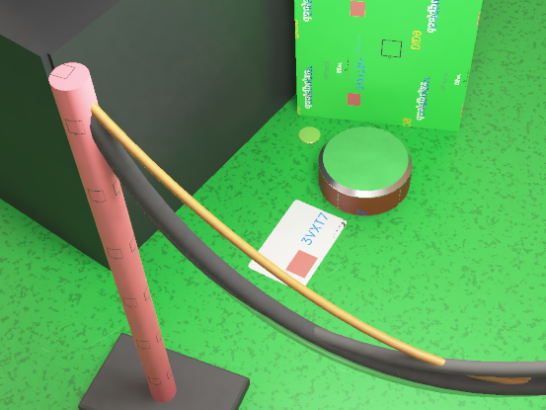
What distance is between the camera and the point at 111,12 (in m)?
0.615

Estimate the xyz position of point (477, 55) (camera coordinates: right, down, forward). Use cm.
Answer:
(21.4, -15.6, 93.0)

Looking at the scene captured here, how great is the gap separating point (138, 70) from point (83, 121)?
23.8 centimetres

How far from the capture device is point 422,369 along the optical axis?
49.8 cm

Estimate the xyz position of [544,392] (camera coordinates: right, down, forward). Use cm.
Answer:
(14.3, 9.9, 46.3)

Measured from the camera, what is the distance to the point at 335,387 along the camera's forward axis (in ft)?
2.298

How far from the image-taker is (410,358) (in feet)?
1.643

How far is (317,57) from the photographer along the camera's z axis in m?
0.823

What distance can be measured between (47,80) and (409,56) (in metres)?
0.342

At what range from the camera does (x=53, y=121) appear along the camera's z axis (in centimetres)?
64.0

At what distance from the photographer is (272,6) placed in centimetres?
78.7

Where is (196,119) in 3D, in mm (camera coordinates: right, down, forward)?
(-66, -74, 772)

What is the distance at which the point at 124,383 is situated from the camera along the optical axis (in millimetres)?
694

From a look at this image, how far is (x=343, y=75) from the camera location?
2.736 ft

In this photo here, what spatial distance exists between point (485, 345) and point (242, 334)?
19.8 centimetres
